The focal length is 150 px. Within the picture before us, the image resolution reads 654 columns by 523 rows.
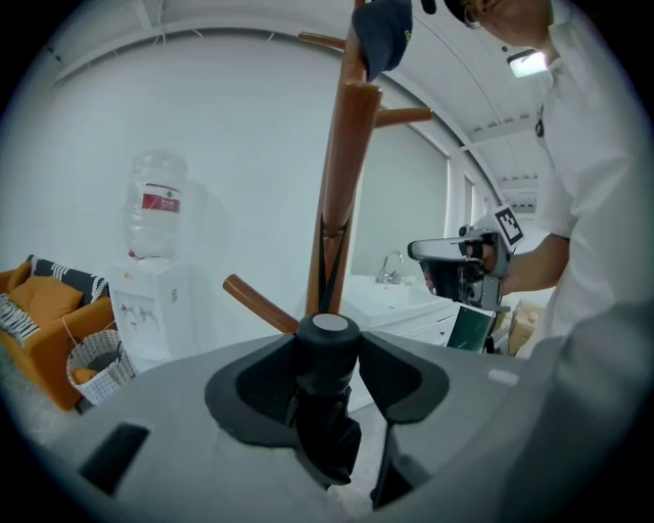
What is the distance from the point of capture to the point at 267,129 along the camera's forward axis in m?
0.737

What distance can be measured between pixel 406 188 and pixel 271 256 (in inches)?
55.14

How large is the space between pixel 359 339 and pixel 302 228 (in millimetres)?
854

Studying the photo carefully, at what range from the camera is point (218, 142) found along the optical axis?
0.647 metres

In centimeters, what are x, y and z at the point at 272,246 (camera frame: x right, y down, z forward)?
(-31.2, -7.2, 84.9)

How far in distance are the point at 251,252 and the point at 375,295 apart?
2.534ft

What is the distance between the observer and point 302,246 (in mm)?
916

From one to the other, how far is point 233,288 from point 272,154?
0.939m

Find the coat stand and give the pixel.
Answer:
[342, 163]

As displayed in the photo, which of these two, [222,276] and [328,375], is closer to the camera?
[328,375]

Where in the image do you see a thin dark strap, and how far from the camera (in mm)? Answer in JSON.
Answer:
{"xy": [329, 291], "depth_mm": 128}

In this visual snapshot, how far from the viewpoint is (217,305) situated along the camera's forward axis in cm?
75.9

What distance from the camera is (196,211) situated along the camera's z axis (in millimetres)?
664

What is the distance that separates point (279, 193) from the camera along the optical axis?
82.6 centimetres

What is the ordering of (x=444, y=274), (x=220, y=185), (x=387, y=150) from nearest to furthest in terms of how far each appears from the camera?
(x=444, y=274) → (x=220, y=185) → (x=387, y=150)

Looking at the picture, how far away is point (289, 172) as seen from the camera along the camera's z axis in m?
0.830

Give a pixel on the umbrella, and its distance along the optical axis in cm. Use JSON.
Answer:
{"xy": [328, 347], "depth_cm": 9.6}

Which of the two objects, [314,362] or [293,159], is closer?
[314,362]

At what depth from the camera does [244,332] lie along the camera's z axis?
2.742 ft

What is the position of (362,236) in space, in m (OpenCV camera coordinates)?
(0.276, -0.180, 1.189)
